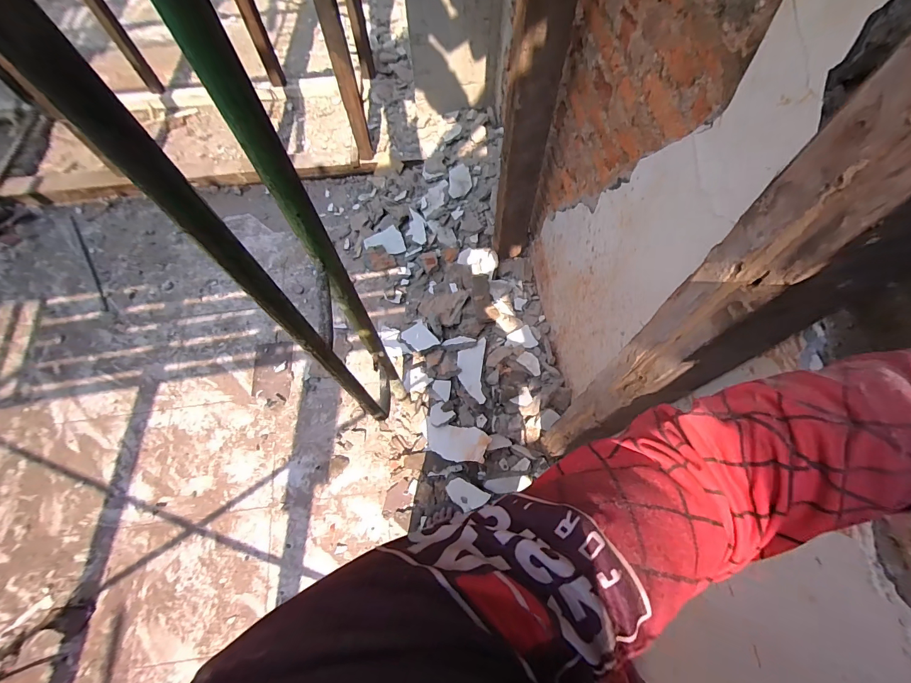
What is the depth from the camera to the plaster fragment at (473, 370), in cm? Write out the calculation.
Edge pixels: (481, 337), (481, 404)
Physical size parallel to the image plane ≈ 24.0 cm
Size in pixels = 404 - 337 = 67 px
Focal length ≈ 390 px
Distance = focal length × physical size / size in pixels = 390 × 24.0 / 67 = 139.7 cm
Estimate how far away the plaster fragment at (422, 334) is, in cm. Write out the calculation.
Edge pixels: (416, 321), (438, 345)
Physical size parallel to the image plane ≈ 12.3 cm
Size in pixels = √((438 - 416)² + (345 - 321)²) = 33 px
Distance = focal length × physical size / size in pixels = 390 × 12.3 / 33 = 145.4 cm
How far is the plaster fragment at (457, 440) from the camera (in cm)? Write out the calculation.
Edge pixels: (424, 434), (490, 441)
Physical size parallel to the image plane ≈ 23.2 cm
Size in pixels = √((490 - 424)² + (441 - 434)²) = 66 px
Distance = focal length × physical size / size in pixels = 390 × 23.2 / 66 = 137.1 cm
